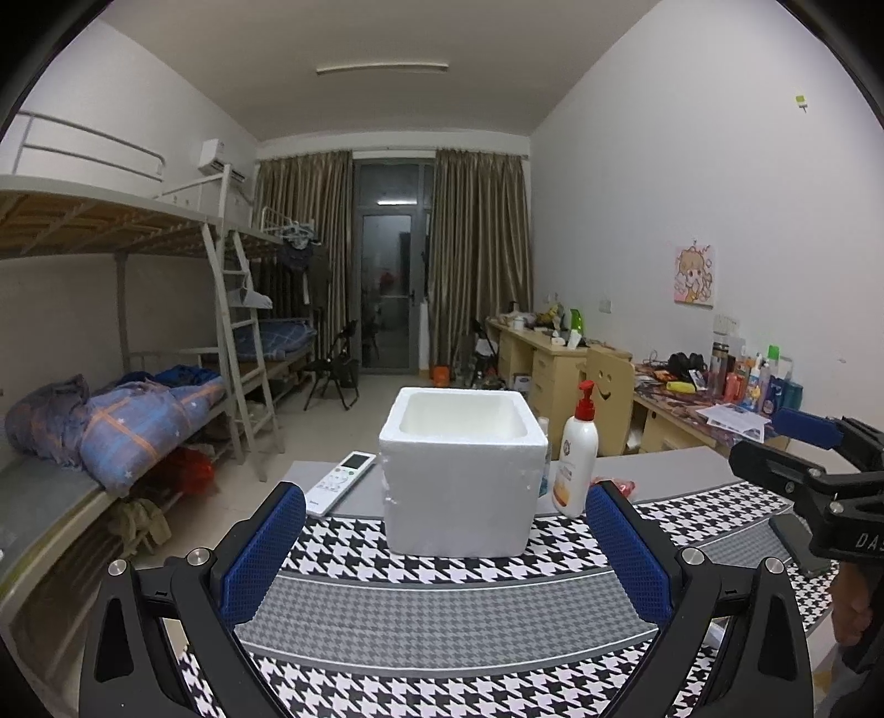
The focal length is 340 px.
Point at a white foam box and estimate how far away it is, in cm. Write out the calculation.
Position in the image: (462, 454)
Edges: (383, 470), (541, 476)
Apparent size = √((541 - 383)² + (476 - 470)²) = 158 px
Real size ≈ 16.5 cm
Distance from the camera = focal length × real size / apparent size = 340 × 16.5 / 158 = 35.5 cm
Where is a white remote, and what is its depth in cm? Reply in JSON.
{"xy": [354, 467], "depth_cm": 54.3}
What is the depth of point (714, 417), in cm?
82.1
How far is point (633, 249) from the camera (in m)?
1.812
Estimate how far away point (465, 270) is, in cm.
371.5
